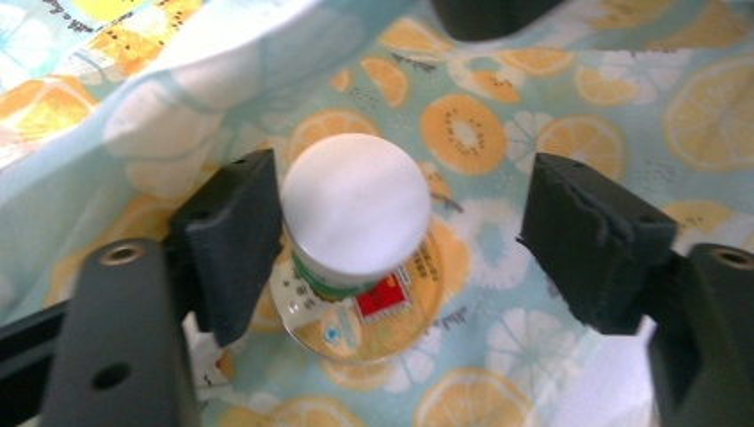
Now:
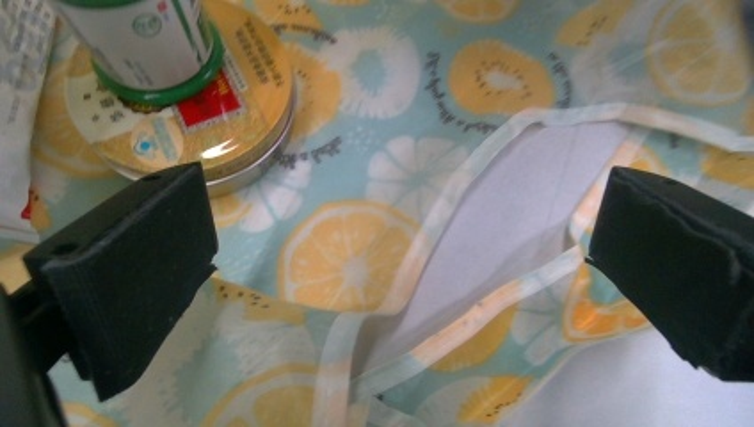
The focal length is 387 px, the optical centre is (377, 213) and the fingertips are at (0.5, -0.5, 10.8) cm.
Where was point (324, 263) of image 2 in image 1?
[450, 426]
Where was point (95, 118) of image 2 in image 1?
[292, 303]
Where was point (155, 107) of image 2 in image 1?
[338, 296]
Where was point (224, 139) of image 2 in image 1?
[393, 331]
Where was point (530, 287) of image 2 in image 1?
out of view
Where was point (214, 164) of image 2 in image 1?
[382, 349]
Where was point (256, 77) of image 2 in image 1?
[417, 271]
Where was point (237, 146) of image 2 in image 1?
[403, 338]
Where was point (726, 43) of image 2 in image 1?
out of view
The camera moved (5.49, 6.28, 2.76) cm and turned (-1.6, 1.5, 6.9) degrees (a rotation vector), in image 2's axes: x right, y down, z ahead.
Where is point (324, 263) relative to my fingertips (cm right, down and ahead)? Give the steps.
Match in image 1: (450, 426)
Lens distortion: small
With the camera's turn undone = (450, 426) rotated by (1.6, -1.5, -6.9) degrees = (462, 402)
Disparity in y = 402 - 263 = 139 px
Pixels from centre = 402 - 213 = 189 px
Depth = (focal length * move down - pixels from centre * move ahead) / disparity = (387 * 6.28 - 189 * 2.76) / 139 = (2430.36 - 521.64) / 139 = 1908.72 / 139 = 13.7 cm
Right of the camera = (x - centre x) * depth / focal length = (324 - 377) * 13.7 / 387 = -1.9 cm
Down from the camera = (y - centre y) * depth / focal length = (263 - 213) * 13.7 / 387 = 1.8 cm
From the fingertips = (right, down, depth) - fingertips = (-1.9, 1.8, 13.7) - (0.5, -0.5, 10.8) = (-2.4, 2.3, 2.9) cm
Between the fingers? no
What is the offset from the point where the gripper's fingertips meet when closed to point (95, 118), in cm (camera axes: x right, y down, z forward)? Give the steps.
Match in image 1: (292, 303)
Lens distortion: small
With the camera's turn undone = (292, 303) rotated by (1.6, -1.5, -6.9) degrees = (293, 302)
Disparity in x = 293 - 95 = 198 px
Pixels from centre = 293 - 377 = -84 px
Depth = (focal length * move right - pixels from centre * move ahead) / disparity = (387 * 5.49 - (-84) * 2.76) / 198 = (2124.63 - (-231.84)) / 198 = 2356.47 / 198 = 11.9 cm
Right of the camera ~ -8.8 cm
Down from the camera ~ -3.0 cm
From the fingertips = (right, down, depth) - fingertips = (-8.8, -3.0, 11.9) - (0.5, -0.5, 10.8) = (-9.3, -2.5, 1.1) cm
Between the fingers? no
